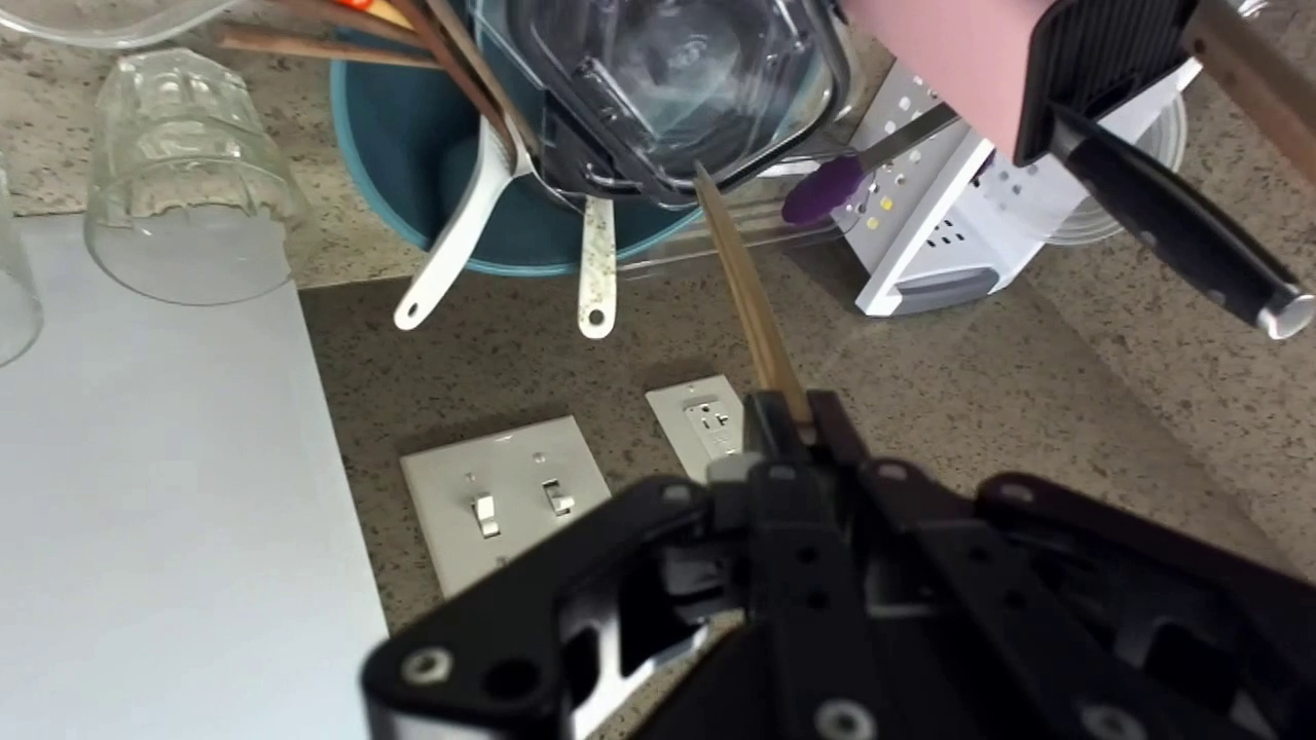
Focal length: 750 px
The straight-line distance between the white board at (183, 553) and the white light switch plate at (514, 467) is 183 mm.
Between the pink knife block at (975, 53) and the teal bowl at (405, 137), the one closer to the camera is the pink knife block.
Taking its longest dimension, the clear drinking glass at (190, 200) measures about 122 mm.
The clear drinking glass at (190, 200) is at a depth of 383 mm.
